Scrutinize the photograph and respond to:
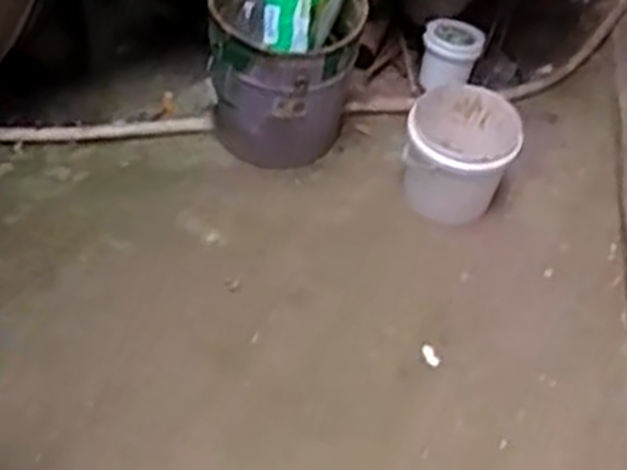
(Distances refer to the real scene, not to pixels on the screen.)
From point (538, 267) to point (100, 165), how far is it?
0.840 meters

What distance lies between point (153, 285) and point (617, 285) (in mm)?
836

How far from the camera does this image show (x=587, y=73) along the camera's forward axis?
2033 mm

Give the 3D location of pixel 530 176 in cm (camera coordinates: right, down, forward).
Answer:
(42.5, -11.1, 188.1)

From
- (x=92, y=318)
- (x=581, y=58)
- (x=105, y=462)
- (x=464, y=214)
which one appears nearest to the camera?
(x=105, y=462)

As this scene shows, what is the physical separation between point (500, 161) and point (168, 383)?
2.372 ft

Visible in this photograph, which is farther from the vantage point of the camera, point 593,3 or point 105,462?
point 593,3

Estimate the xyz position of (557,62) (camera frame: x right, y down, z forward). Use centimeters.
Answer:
(51.4, -36.0, 205.1)

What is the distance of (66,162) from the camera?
178.0cm

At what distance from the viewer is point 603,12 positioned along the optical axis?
2.116 metres

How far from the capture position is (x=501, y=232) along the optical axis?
1.774m

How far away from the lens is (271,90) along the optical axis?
5.489 feet

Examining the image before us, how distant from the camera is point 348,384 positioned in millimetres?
1560

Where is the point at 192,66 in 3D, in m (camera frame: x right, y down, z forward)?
(-0.253, -0.347, 1.993)

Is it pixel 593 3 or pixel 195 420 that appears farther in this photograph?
pixel 593 3

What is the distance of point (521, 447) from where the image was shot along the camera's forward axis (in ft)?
4.970

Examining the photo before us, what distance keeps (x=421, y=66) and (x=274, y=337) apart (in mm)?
701

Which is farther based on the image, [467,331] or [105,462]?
[467,331]

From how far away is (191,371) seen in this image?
1541mm

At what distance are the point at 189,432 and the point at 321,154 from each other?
0.640 m

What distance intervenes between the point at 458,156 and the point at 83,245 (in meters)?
0.698

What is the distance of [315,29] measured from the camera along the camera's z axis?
165.5cm

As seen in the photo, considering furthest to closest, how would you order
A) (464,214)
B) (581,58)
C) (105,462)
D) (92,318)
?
(581,58), (464,214), (92,318), (105,462)
